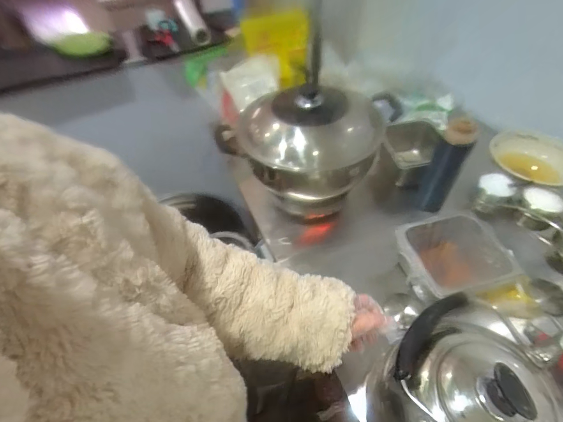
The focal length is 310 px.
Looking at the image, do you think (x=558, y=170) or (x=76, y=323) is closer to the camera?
(x=76, y=323)

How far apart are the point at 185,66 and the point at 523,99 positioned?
1226mm

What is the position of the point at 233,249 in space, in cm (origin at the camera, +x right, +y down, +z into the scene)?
(-6.3, 5.1, 41.2)

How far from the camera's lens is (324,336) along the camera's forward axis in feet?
1.190

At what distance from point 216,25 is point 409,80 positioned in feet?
2.323

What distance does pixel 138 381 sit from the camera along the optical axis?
0.173m

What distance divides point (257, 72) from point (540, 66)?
1001mm

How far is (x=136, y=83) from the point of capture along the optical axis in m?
1.064

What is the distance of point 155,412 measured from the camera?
0.180 m

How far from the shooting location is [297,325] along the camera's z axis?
1.178ft

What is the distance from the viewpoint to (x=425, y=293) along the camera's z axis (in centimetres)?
55.0

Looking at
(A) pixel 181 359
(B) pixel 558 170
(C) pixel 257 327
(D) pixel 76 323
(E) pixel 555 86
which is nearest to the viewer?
(D) pixel 76 323

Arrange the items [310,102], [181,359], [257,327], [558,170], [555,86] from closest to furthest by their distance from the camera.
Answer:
[181,359] < [257,327] < [310,102] < [558,170] < [555,86]

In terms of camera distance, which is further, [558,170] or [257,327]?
[558,170]

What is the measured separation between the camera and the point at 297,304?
371mm

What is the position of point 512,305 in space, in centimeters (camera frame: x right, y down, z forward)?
(41.6, 17.0, 55.5)

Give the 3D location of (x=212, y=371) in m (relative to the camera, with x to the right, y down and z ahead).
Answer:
(-0.052, 0.121, 0.234)

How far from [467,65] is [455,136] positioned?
27.68 inches

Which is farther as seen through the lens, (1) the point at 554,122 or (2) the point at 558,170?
(1) the point at 554,122

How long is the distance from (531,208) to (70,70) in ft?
4.900

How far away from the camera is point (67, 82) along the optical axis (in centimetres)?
117.5

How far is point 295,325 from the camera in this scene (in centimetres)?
36.0

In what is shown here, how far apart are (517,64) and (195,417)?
1.412 m
